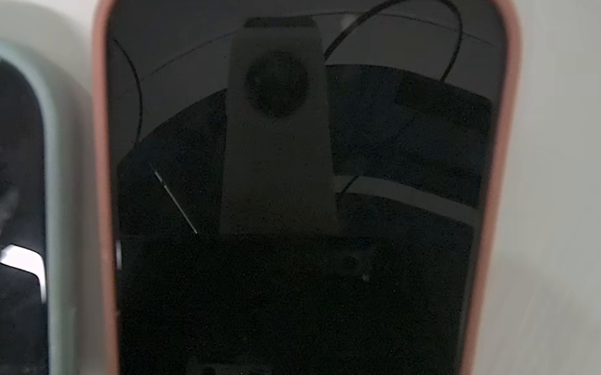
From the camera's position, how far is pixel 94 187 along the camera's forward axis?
0.094 m

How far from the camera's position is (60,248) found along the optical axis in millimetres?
88

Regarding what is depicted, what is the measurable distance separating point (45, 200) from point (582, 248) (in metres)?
0.112

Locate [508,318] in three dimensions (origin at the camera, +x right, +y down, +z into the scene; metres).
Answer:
(0.046, 0.028, 0.105)

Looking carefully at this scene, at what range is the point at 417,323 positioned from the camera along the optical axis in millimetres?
94

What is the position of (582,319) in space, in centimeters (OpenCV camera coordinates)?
(6.2, 2.8, 10.6)

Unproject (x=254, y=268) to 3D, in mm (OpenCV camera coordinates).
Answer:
(-10, 15, 91)

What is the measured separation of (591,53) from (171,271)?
92mm

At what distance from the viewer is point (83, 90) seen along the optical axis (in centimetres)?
9.0

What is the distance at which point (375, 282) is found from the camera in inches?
3.64

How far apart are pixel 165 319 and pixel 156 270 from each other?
10 mm

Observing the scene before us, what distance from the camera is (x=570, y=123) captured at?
9.8 centimetres

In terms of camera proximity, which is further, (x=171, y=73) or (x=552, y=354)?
(x=552, y=354)

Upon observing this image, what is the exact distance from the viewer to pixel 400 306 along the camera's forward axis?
94mm

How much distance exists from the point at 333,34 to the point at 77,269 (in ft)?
0.226

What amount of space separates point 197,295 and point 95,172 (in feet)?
0.106

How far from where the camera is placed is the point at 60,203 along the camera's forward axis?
0.086m

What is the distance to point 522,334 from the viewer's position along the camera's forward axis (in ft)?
0.346

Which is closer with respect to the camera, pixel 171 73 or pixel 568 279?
pixel 171 73

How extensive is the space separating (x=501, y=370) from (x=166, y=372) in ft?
0.248
